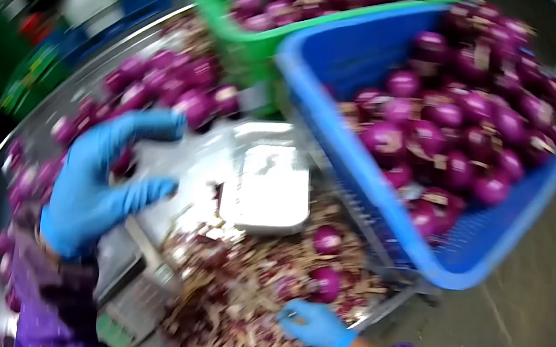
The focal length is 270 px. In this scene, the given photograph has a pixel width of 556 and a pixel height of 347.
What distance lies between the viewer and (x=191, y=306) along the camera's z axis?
0.490 meters

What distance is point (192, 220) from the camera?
1.961 feet

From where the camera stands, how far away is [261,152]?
0.509 metres

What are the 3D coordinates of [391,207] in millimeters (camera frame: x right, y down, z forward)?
(125, 37, 281)

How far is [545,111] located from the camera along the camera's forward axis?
1.149 feet

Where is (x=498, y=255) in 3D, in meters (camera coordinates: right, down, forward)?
(0.275, 0.100, 0.247)

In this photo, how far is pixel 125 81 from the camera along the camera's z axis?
2.238ft

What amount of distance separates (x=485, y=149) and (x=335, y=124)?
0.363m

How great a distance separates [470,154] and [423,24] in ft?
0.959

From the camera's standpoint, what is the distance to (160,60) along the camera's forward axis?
0.670 m

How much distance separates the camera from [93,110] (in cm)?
63.1

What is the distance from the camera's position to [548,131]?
35.0cm

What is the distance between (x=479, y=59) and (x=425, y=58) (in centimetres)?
14.0

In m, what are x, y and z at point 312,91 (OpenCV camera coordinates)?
(0.044, -0.107, 0.342)

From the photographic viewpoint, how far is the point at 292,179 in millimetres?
465
